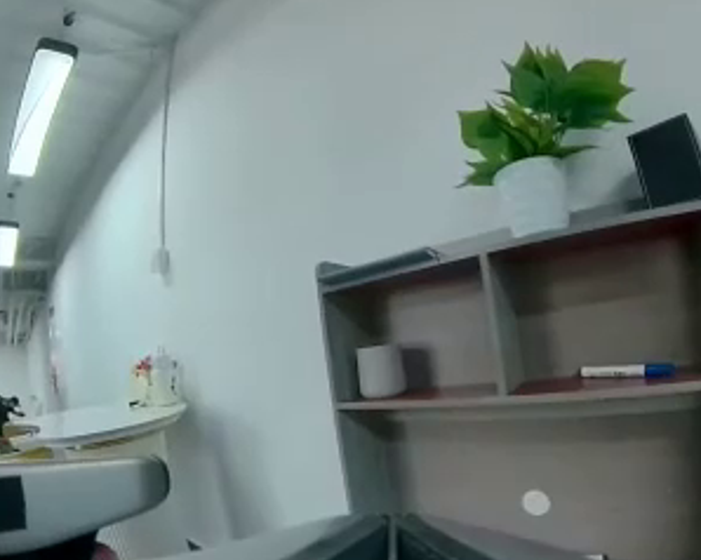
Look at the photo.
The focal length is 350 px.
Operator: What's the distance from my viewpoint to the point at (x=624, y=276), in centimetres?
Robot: 45.1 cm.
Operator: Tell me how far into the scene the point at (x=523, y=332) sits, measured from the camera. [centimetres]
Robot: 54.3 cm.
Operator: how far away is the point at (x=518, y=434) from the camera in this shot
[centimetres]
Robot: 52.5 cm.
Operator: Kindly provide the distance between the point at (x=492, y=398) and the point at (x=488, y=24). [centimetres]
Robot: 72.3 cm.
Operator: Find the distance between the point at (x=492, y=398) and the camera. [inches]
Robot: 17.2 in.
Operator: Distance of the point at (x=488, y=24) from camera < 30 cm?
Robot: Nope.
